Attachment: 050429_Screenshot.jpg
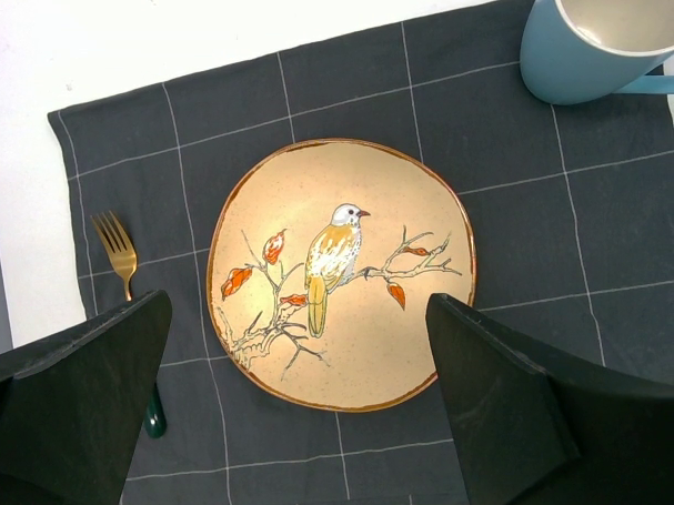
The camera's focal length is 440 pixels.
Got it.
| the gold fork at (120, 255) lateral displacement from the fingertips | 0.159 m left |
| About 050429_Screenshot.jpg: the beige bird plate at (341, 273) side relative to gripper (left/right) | right |
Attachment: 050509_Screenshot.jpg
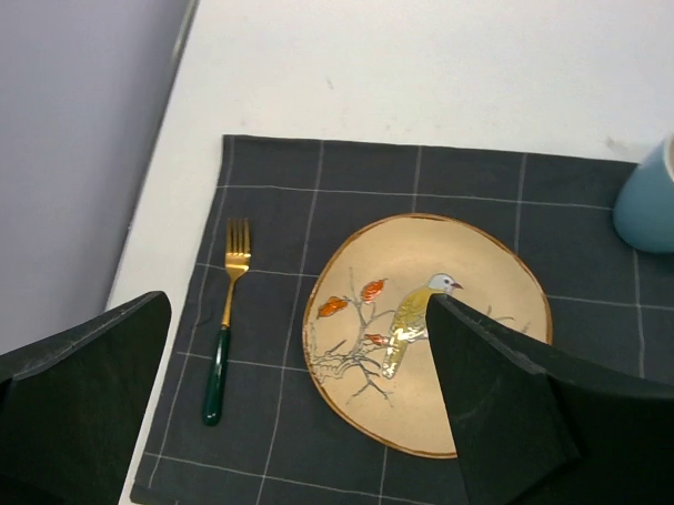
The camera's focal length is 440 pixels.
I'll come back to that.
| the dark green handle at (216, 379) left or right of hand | left |
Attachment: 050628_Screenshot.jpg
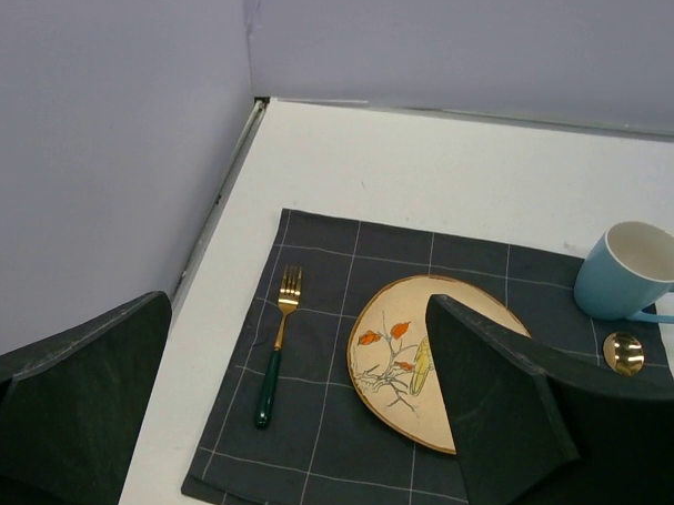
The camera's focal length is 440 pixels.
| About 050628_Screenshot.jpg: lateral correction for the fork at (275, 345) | left |
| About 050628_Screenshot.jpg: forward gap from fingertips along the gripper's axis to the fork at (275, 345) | 0.146 m |
